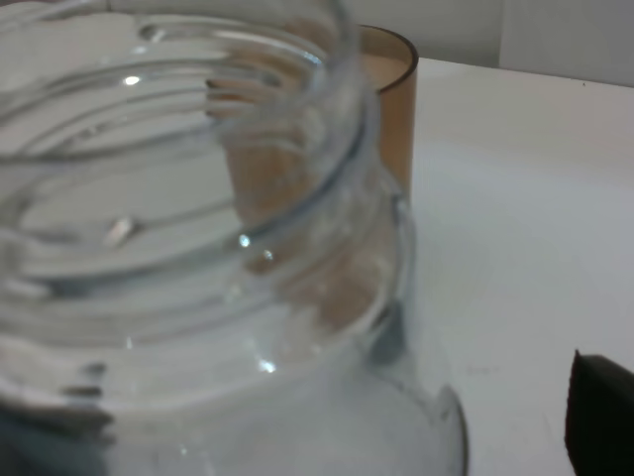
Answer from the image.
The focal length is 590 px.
How far is point (532, 28) from me, looking through this camera (inches)? Reply in plain English.
Point (532, 28) sits about 15.9 inches away.

What's the z-distance of point (434, 188) from the camera (inches)? Reply in plain English.
Its depth is about 12.4 inches.

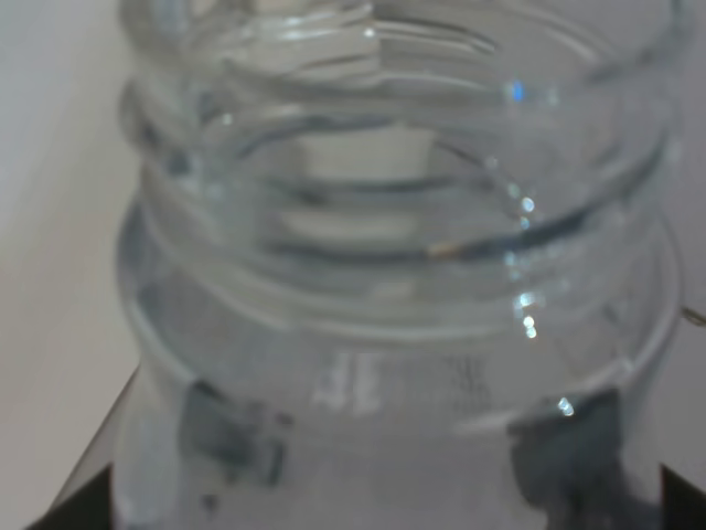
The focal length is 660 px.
How far is point (68, 431) from me, looking through this camera (inches)? Reply in plain English.
Point (68, 431) sits about 12.2 inches away.

What's the z-distance of point (78, 411) from the camera (inches)? Reply in plain English.
Its depth is about 12.1 inches.

